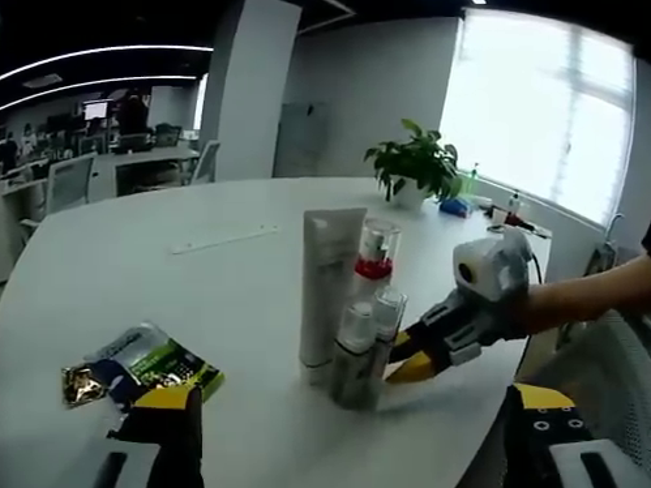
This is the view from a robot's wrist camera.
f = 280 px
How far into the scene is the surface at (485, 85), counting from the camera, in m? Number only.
1.896
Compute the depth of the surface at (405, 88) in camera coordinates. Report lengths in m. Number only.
2.491
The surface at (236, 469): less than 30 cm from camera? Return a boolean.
True
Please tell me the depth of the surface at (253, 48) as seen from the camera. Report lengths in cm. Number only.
238.7
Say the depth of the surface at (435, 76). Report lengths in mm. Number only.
2228
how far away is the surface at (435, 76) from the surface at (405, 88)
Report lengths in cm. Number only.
36.2
